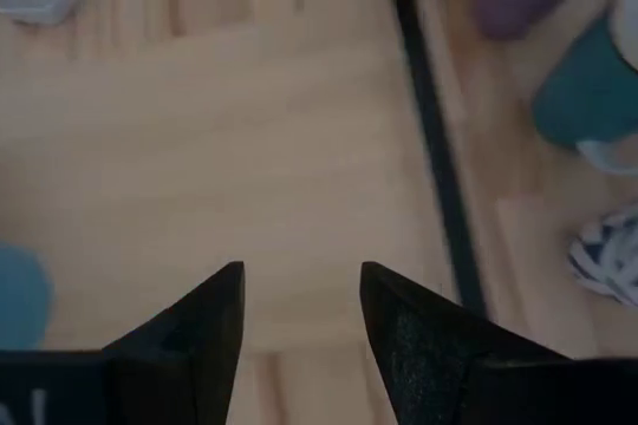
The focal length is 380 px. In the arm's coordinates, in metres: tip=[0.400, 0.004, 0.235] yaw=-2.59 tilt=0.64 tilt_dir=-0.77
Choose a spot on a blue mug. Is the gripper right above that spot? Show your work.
Blue mug: pixel (591, 105)
Where the gripper would land: (327, 300)
Offset right in the picture ≈ 0.190 m
Offset up in the picture ≈ 0.139 m
Picture right, in the arm's axes = (cos(yaw), sin(yaw)) = (cos(-2.59), sin(-2.59)) = (-0.852, -0.524)
Picture up, in the arm's axes = (-sin(yaw), cos(yaw)) = (0.524, -0.852)
Move = offset right × picture right + offset up × picture up = 0.190 × (-0.852, -0.524) + 0.139 × (0.524, -0.852) = (-0.089, -0.218) m
Goal = tip + move = (0.400, 0.004) + (-0.089, -0.218) = (0.311, -0.214) m
Length of the move = √((-0.089)² + (-0.218)²) = 0.235 m
Lined up (within 0.02 m)? 0.235 ≥ 0.02, so no
